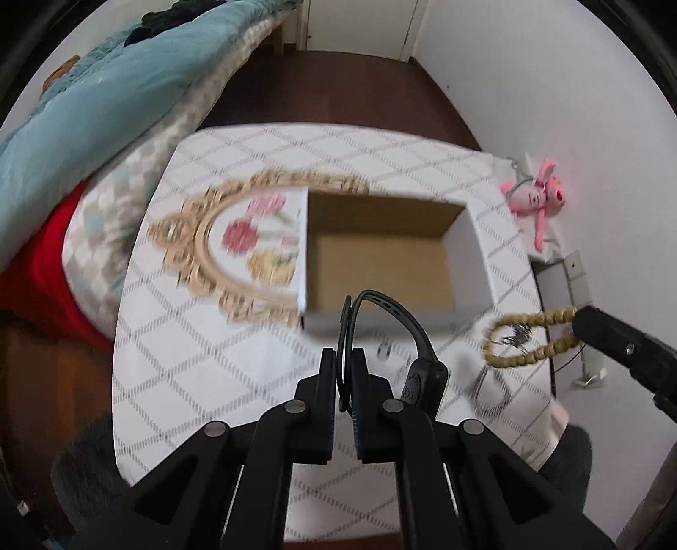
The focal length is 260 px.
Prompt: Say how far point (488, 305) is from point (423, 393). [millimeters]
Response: 144 millimeters.

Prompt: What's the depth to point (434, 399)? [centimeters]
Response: 10.7 centimeters.

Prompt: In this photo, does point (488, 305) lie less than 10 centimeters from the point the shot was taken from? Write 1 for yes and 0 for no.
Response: 0

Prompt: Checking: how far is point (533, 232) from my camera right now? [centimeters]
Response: 68.1 centimeters.

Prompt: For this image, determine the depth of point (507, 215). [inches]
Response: 13.9 inches.

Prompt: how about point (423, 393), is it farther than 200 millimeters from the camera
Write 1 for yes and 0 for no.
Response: 0

